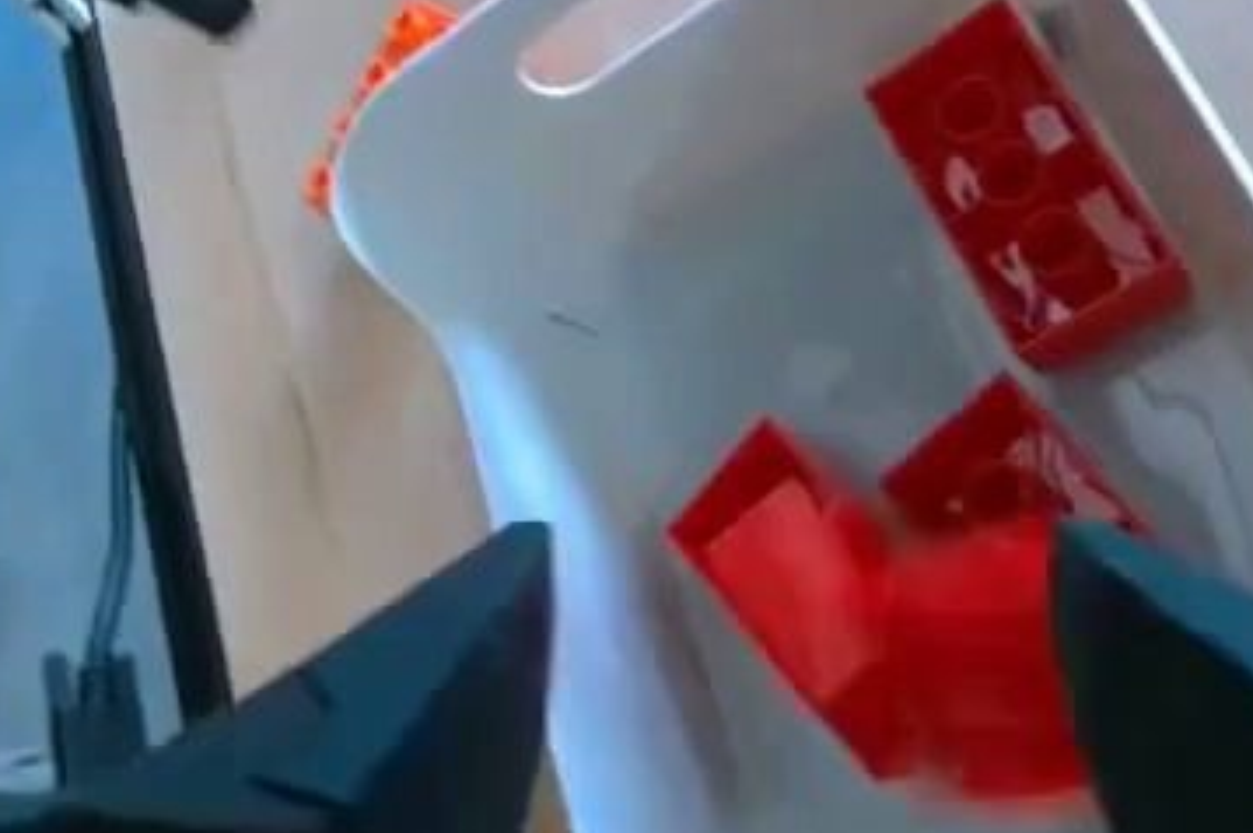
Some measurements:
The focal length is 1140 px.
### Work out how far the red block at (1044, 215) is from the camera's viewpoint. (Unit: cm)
~20.6 centimetres.

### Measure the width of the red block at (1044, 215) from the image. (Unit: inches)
~1.3 inches.

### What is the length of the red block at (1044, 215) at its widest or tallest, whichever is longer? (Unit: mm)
~67 millimetres.

